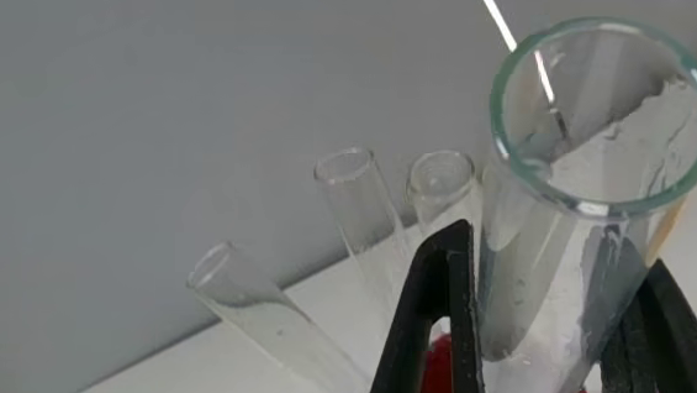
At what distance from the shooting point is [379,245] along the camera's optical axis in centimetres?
24.2

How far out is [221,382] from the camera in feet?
1.490

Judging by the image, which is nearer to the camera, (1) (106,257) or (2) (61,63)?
(2) (61,63)

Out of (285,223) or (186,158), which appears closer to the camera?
(186,158)

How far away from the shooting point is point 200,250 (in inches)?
17.35

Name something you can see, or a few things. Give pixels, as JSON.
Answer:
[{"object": "clear test tube", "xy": [570, 209]}]

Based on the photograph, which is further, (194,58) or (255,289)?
(194,58)

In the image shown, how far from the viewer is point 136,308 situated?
467 mm

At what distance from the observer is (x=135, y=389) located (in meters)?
0.490

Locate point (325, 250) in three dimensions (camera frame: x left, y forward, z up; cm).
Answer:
(1.2, 45.5, -3.1)

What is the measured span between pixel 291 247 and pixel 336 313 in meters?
0.044

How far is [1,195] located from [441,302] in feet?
1.078

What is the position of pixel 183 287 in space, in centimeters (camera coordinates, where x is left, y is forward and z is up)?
(9.0, 46.0, -5.2)

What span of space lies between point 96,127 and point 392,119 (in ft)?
0.439

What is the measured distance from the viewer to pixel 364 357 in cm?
41.7

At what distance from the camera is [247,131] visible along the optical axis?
15.30 inches

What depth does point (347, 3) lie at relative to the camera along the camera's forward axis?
348 millimetres

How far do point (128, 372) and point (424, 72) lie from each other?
26.7cm
